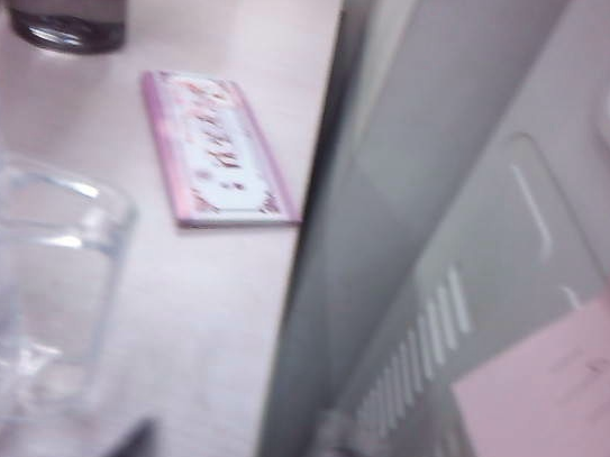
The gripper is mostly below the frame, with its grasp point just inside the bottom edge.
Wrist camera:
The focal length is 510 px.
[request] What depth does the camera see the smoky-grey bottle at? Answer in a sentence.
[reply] From the look of it, the smoky-grey bottle is 302mm from the camera.
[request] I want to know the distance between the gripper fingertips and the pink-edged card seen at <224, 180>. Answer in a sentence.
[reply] The pink-edged card seen at <224, 180> lies roughly 174mm from the fingertips.
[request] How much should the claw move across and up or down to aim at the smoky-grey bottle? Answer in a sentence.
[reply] Before approaching the smoky-grey bottle, the arm must first move 123mm left and 50mm up.
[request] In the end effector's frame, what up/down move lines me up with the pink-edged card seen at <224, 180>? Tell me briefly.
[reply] Shift 21mm down.
